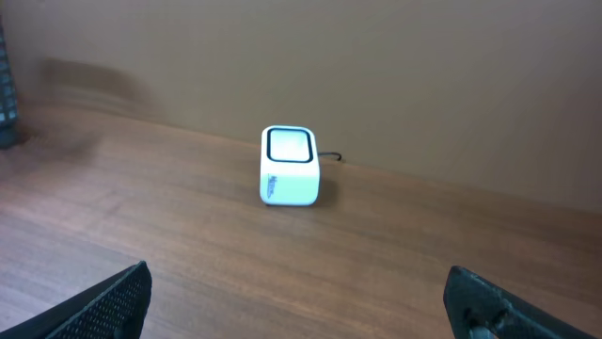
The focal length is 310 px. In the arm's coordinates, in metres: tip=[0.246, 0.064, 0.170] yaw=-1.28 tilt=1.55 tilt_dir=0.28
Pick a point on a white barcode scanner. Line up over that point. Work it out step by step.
White barcode scanner: at (289, 180)
Spot straight below the gripper: below the image
Error right in the image ≈ 0.000 m
Error up in the image ≈ 0.330 m
Image right, in the arm's axes = (cos(yaw), sin(yaw)) = (cos(-1.28), sin(-1.28)) = (0.287, -0.958)
Image up, in the arm's axes = (-sin(yaw), cos(yaw)) = (0.958, 0.287)
Move = error right × image right + error up × image up = 0.000 × (0.287, -0.958) + 0.330 × (0.958, 0.287) = (0.316, 0.095) m
Goal = tip + move = (0.246, 0.064) + (0.316, 0.095) = (0.562, 0.159) m
Distance to move = √(0.316² + 0.095²) = 0.330 m
Lined up before moving (within 0.02 m)? 0.330 ≥ 0.02, so no
